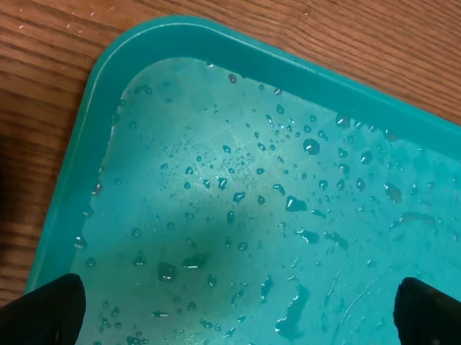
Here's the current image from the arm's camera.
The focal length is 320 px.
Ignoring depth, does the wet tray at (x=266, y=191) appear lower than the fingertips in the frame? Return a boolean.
False.
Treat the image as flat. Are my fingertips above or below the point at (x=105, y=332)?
The fingertips appear above the point at (x=105, y=332) in the image.
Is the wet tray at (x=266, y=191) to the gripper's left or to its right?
It's right for the wet tray at (x=266, y=191).
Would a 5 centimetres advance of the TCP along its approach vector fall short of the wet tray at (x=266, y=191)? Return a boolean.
True
